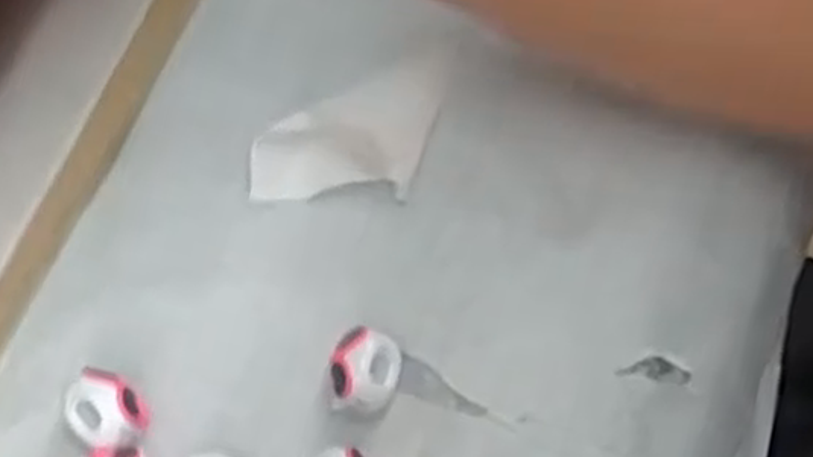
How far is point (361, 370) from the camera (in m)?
0.340
